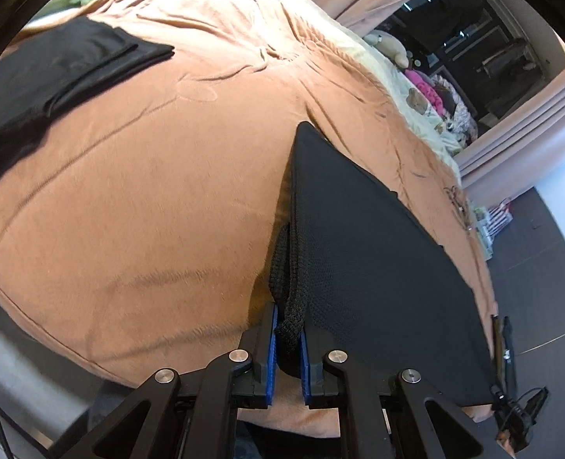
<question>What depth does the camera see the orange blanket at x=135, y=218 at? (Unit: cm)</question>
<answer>The depth is 14.2 centimeters.</answer>
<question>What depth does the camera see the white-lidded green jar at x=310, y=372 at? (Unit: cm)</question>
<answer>No white-lidded green jar in view, so I can't say.</answer>
